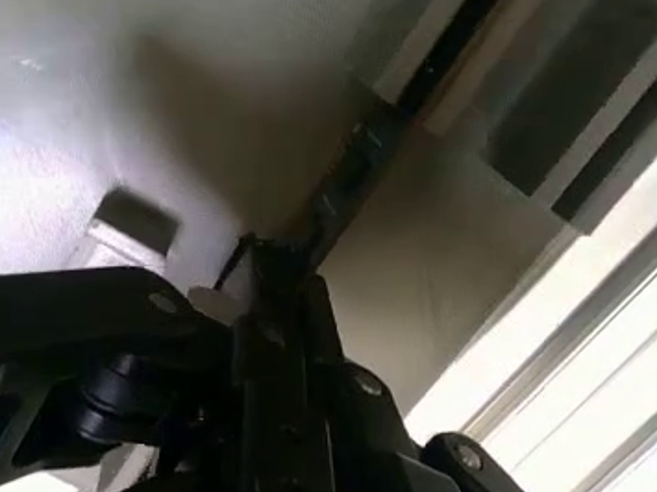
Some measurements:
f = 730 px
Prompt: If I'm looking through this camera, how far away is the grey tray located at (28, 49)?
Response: 14.0 cm

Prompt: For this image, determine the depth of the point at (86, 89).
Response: 14.4 cm

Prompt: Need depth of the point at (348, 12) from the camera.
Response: 14.6 cm

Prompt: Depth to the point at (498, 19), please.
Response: 13.6 cm

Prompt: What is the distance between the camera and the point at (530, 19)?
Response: 15.1 cm

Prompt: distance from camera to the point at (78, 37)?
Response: 14.0 cm

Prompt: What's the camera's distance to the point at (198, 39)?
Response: 14.4 cm

